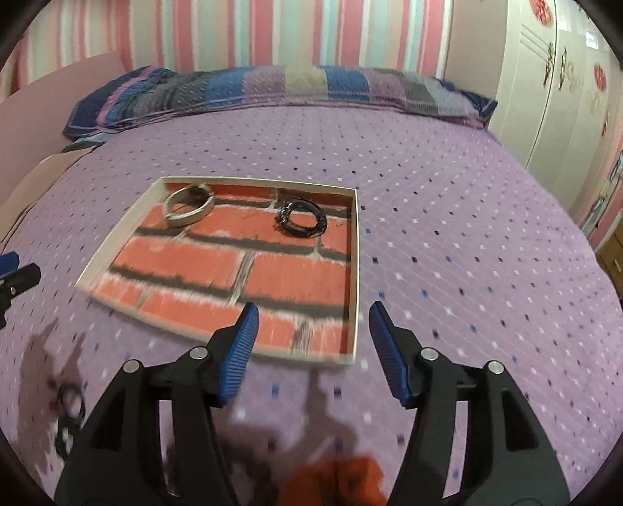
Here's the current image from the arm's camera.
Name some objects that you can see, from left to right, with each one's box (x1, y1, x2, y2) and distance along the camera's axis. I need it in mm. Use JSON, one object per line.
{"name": "striped patchwork blanket", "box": [63, 66, 497, 139], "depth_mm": 779}
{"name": "shallow brick-patterned tray", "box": [77, 177, 359, 365], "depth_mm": 250}
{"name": "beige bracelet", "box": [163, 184, 215, 228], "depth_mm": 326}
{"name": "black hair tie", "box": [276, 197, 327, 238], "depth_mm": 313}

